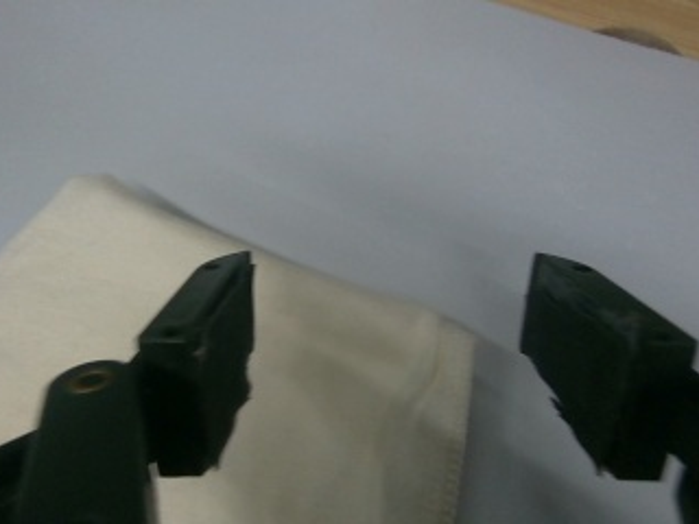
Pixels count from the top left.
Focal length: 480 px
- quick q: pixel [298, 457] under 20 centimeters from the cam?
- Yes
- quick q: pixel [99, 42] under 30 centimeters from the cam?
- Yes
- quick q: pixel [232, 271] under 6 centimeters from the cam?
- No
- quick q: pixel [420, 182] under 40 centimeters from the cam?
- Yes
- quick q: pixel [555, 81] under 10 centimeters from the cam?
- No
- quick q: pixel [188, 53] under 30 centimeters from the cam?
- Yes
